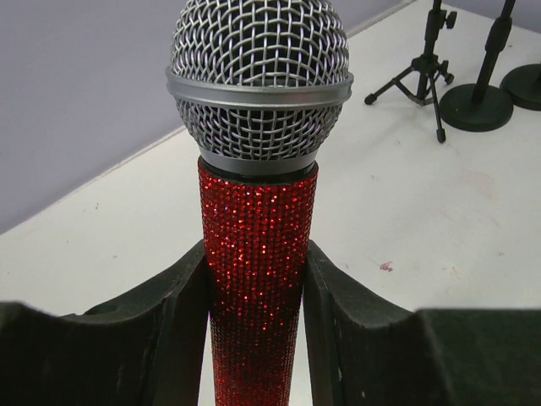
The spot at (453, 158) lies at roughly 20 inches from the camera.
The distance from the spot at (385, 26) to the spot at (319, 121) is 32 inches.
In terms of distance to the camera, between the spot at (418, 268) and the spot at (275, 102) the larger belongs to the spot at (418, 268).
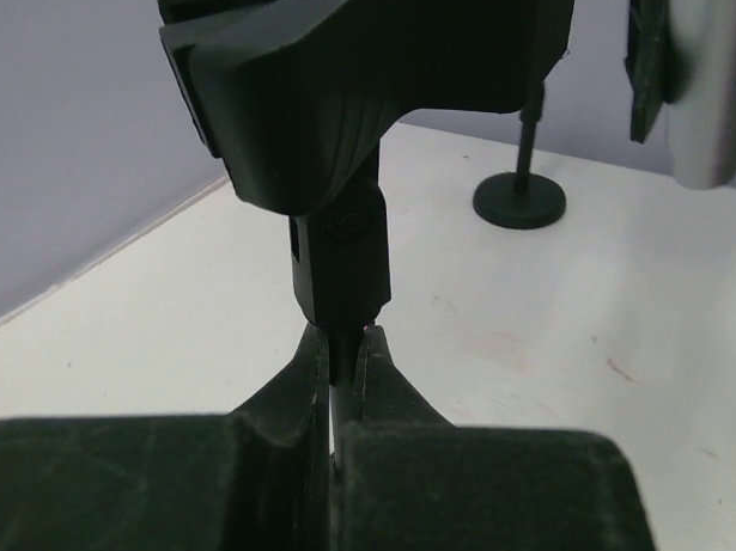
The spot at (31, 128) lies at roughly 19 inches from the camera.
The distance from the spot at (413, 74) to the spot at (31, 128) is 21 inches.
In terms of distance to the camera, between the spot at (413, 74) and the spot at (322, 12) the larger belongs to the spot at (413, 74).
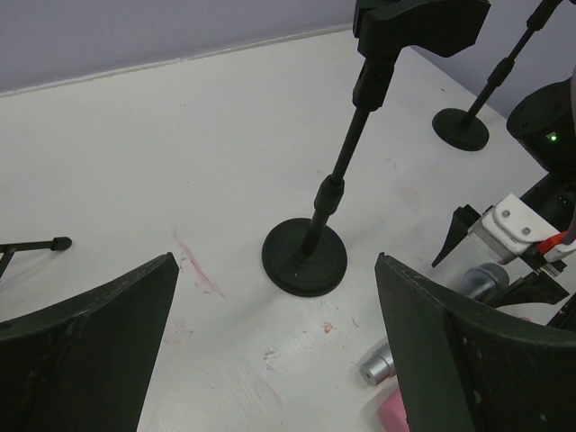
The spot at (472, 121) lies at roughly 26 inches from the camera.
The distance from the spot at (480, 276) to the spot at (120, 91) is 24 inches.
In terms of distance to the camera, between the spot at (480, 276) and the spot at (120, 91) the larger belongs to the spot at (120, 91).
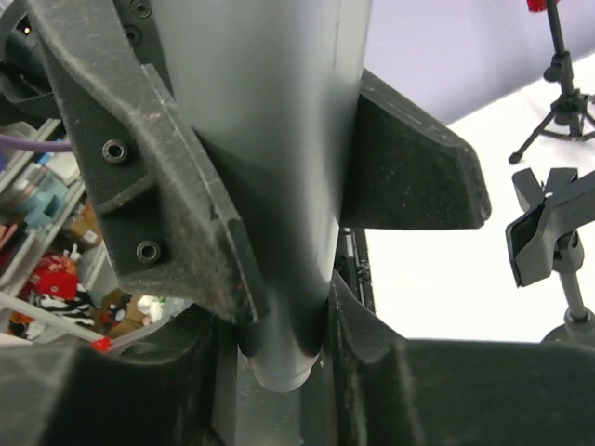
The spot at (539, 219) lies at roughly 8 inches from the camera.
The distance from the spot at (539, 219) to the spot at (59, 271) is 95 inches.
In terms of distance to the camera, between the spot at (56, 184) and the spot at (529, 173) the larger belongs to the spot at (56, 184).
